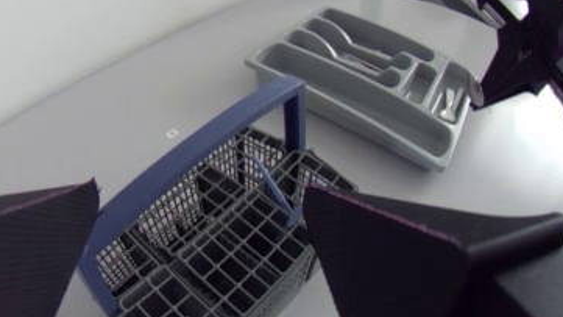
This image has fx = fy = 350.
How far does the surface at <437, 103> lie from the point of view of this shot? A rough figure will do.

The camera is 0.58 m from the surface at <437, 103>.

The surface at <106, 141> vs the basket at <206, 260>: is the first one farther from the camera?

Yes.

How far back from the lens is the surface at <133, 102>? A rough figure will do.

The surface at <133, 102> sits about 0.57 m away.

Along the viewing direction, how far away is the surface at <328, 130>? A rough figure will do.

It's 0.54 m away.

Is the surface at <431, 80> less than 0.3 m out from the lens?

No.

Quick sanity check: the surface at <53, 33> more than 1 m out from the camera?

No.

